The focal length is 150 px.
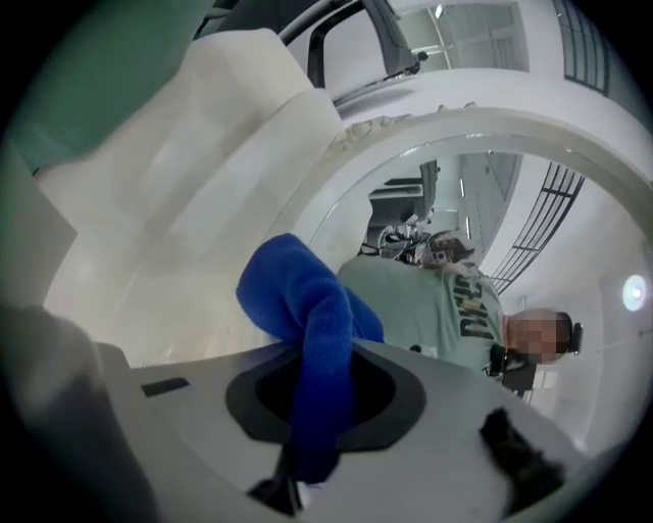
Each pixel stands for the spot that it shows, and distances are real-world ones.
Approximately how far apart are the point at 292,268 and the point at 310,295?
2.3 centimetres

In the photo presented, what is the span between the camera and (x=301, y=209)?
7.39 inches

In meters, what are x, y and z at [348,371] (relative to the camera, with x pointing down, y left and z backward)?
(0.058, -0.010, -0.072)

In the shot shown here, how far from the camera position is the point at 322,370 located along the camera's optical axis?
70mm

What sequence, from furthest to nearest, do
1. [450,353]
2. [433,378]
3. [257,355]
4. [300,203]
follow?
[450,353]
[300,203]
[257,355]
[433,378]

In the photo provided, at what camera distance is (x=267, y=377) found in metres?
0.06

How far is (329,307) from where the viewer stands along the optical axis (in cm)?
8.8

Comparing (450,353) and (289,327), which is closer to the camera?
(289,327)

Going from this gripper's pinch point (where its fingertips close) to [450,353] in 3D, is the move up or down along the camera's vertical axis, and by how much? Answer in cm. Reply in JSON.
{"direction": "down", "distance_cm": 19.8}

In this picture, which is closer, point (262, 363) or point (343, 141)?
point (262, 363)

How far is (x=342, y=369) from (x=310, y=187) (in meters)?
0.21

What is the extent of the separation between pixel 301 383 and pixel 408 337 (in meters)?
0.43

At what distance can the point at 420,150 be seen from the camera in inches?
7.41

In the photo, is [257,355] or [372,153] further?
[372,153]

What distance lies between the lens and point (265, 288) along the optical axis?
106 millimetres

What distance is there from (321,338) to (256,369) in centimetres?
3.7

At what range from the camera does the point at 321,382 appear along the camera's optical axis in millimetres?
68

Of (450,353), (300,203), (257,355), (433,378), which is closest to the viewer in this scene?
(433,378)

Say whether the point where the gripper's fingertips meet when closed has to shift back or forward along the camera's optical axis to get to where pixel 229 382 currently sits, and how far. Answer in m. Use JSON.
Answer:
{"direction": "back", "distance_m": 0.057}

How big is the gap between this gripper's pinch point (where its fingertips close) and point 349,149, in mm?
248

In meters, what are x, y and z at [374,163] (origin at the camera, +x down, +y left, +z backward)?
(-0.147, -0.069, -0.202)

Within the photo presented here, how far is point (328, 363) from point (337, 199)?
19.5cm

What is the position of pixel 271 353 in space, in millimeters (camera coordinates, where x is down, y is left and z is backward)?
(53, 33, -79)

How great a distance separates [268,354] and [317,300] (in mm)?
43

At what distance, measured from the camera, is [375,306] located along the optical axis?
0.46m

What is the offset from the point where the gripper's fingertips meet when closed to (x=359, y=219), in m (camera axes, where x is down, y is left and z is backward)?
(-0.245, -0.143, -0.555)

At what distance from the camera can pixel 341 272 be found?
0.56 metres
